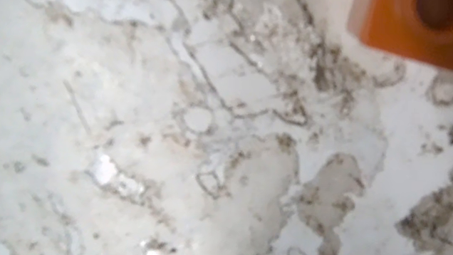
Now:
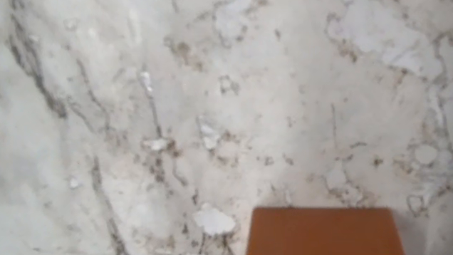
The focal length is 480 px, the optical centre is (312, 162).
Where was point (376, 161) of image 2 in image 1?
[142, 140]
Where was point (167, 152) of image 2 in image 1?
out of view
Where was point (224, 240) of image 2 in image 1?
out of view
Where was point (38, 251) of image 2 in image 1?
out of view
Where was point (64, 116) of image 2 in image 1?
out of view
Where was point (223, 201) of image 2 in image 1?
out of view
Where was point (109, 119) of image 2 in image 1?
out of view
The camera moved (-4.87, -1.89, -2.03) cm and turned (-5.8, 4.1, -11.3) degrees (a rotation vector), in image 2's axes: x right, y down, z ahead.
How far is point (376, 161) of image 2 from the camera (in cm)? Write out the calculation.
In image 1: (142, 140)
Lens distortion: small
With the camera's turn undone = (142, 140) rotated by (5.8, -4.1, 11.3) degrees = (113, 52)
Parallax in x = 113 − 376 = -263 px
Pixels from centre = 113 − 312 = -199 px
Depth = (focal length × move right − pixels from centre × move ahead) ÷ parallax = (480 × (-4.87) − (-199) × (-2.03)) ÷ (-263) = (-2337.6 − 403.97) ÷ (-263) = -2741.57 ÷ (-263) = 10.4 cm
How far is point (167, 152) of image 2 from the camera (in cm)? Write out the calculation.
In image 1: out of view, so can't triangulate
Estimated depth ≈ 10.2 cm
